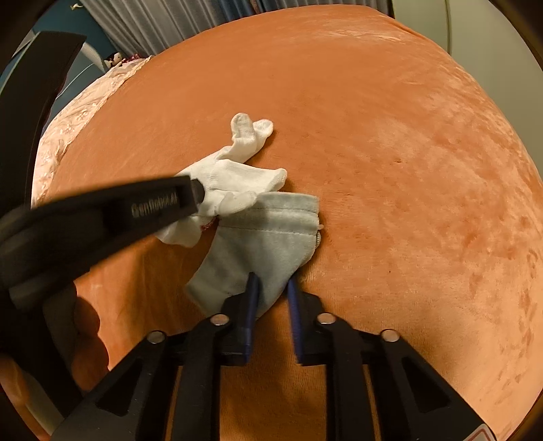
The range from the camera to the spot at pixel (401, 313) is 0.090m.
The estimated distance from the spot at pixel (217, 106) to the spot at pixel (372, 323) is 0.266m.
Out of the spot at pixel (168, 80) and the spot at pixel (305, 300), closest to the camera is the spot at pixel (305, 300).
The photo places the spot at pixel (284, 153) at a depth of 0.156m.
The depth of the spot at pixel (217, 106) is 0.221m.
